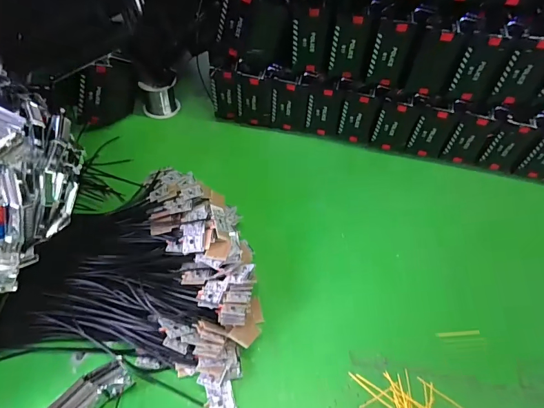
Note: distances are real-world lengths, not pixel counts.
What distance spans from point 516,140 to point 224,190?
43.3 cm

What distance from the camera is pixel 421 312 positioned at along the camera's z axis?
1.499 feet

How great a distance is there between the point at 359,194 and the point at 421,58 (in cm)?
22.9

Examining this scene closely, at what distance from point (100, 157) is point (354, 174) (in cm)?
41.1

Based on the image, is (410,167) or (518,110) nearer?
(518,110)

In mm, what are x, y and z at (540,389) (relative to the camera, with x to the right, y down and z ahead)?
(287, 198, 415)

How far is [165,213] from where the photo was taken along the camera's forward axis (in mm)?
473

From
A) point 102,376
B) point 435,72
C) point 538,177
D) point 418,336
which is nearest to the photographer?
point 102,376

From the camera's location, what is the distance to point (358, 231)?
1.807ft

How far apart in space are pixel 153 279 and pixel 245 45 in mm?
339

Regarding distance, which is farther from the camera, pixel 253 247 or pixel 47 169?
pixel 253 247

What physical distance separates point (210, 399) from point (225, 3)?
461 millimetres

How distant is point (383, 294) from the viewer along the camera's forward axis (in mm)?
475

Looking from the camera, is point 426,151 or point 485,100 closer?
point 485,100

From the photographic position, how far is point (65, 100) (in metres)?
0.603

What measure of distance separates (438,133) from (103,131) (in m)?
0.531

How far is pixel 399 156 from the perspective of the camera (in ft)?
2.128

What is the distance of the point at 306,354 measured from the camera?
42.6 centimetres

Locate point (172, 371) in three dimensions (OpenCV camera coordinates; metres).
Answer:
(-0.102, 0.171, 0.405)

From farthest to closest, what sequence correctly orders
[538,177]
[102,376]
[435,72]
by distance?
[538,177] > [435,72] > [102,376]

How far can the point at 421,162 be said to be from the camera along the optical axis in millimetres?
646

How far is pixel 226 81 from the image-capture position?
59.6cm

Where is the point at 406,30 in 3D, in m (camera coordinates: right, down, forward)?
(0.165, -0.213, 0.466)
